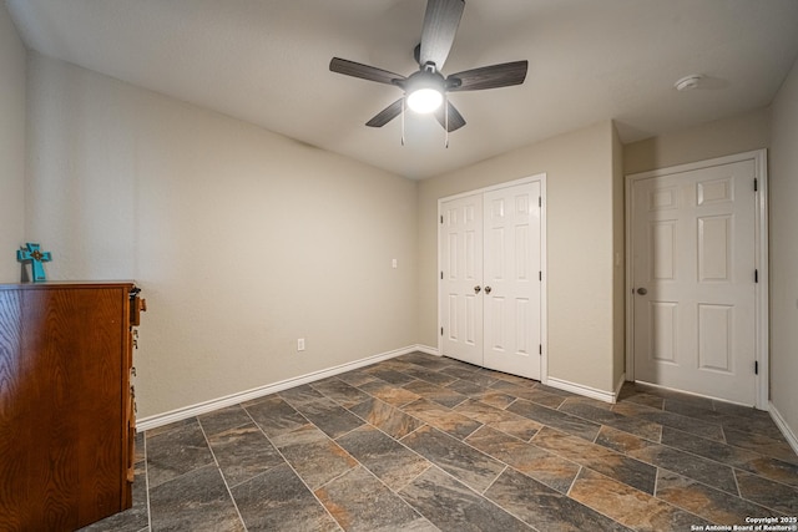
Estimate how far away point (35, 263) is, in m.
1.701
